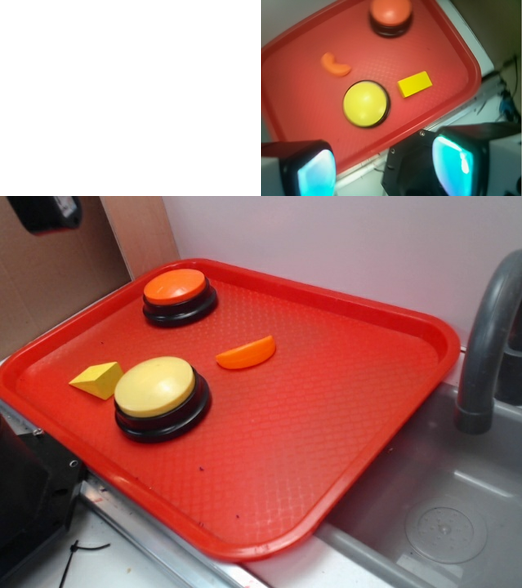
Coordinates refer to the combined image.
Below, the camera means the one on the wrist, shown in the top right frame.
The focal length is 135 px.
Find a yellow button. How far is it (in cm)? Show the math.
Pixel: (365, 103)
Endpoints: (366, 80), (366, 127)
Size in pixels = 127 - 80 = 47 px
Physical size ≈ 8.0 cm
Distance = focal length · physical size / size in pixels = 135 · 8.0 / 47 = 23.0 cm
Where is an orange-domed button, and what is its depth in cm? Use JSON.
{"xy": [390, 14], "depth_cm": 23.7}
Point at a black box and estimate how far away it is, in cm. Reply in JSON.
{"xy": [418, 167], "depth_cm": 18.6}
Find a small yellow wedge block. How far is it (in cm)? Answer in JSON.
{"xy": [414, 83], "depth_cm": 24.4}
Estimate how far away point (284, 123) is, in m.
0.260
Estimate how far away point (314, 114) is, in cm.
26.0
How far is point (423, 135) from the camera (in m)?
0.233
